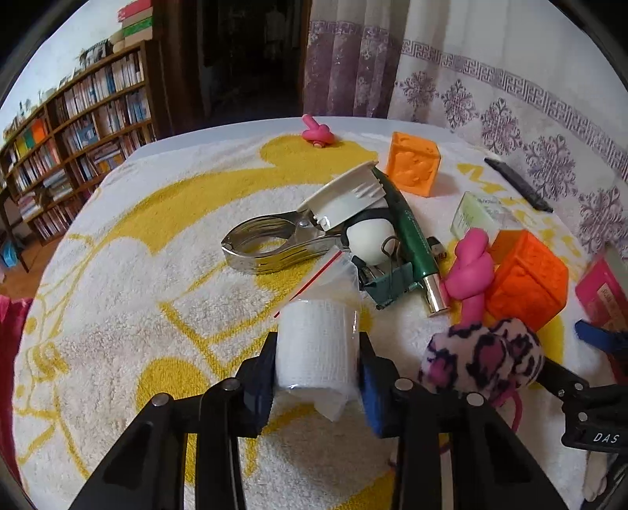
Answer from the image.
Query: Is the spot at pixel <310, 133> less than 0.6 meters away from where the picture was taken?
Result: yes
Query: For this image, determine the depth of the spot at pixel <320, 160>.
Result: 0.275 meters
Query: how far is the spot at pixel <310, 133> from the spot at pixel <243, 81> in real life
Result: 3.677 meters
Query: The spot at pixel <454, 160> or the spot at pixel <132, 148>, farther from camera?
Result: the spot at pixel <132, 148>
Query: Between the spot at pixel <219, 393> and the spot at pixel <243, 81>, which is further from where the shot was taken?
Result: the spot at pixel <243, 81>
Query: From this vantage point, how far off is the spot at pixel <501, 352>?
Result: 0.078 meters
